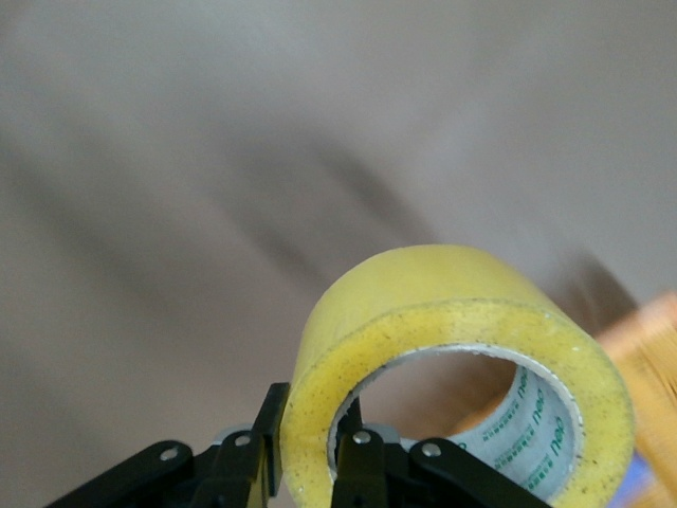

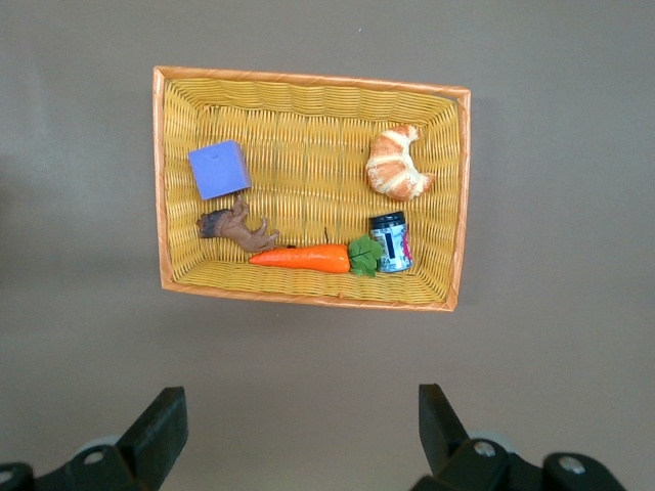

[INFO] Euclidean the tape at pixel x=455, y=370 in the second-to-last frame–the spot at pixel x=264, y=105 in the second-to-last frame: 11.4 inches
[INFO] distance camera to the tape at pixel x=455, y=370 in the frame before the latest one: 14.0 inches
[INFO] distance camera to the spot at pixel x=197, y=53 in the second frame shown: 21.4 inches
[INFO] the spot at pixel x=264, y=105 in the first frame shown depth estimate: 14.4 inches
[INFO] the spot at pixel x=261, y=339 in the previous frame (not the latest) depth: 15.4 inches
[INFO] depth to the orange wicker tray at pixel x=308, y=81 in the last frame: 18.9 inches
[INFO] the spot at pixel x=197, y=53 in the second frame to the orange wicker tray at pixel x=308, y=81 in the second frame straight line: 7.2 inches
